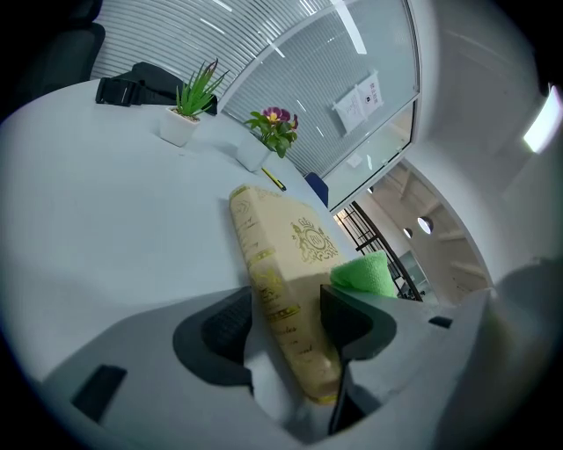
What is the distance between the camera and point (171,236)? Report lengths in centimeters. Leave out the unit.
8.8
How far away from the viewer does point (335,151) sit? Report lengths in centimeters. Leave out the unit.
107.8
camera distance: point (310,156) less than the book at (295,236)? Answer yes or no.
No.
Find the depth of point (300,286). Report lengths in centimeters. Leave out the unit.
10.6
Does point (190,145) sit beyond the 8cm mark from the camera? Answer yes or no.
Yes.
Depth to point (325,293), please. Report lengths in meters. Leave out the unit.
0.084
